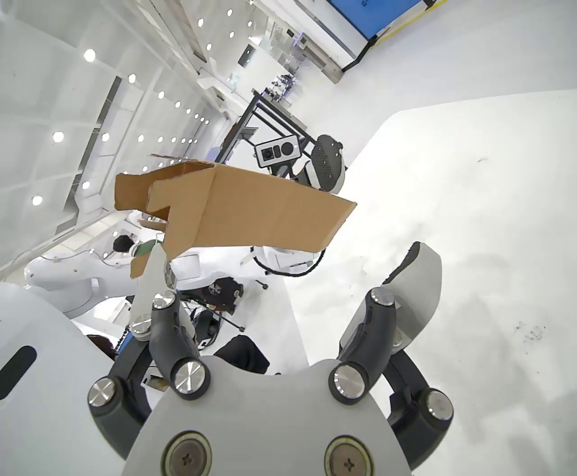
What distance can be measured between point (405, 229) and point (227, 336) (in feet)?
7.897

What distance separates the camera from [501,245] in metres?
0.238

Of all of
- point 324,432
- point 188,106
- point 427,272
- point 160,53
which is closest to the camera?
point 324,432

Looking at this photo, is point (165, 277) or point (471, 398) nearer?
point (165, 277)

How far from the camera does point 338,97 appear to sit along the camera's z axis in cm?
355.6

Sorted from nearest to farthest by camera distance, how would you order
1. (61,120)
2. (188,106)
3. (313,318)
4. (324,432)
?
(324,432), (313,318), (61,120), (188,106)

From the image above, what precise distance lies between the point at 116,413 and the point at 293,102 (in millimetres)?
5296

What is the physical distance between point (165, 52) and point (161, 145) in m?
2.031

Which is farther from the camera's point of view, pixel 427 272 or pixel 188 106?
pixel 188 106

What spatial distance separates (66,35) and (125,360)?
411.3 centimetres

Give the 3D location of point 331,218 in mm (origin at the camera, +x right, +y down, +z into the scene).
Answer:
(55, -9, 231)

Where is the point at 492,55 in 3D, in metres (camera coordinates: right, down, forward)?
(1.377, -1.105, 1.196)

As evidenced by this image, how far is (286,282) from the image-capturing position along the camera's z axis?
0.648 m

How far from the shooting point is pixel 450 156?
369 mm

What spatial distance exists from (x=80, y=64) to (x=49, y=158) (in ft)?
4.733

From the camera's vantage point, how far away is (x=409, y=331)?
0.262 feet

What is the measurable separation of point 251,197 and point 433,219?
0.317 meters

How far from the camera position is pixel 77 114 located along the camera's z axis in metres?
3.040

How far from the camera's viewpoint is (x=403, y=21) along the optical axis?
108.63 inches

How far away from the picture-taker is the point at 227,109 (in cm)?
529.2

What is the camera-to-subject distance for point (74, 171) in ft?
11.604

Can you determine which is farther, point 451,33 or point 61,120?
point 61,120

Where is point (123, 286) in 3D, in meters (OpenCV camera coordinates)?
(-0.317, 0.120, 0.423)
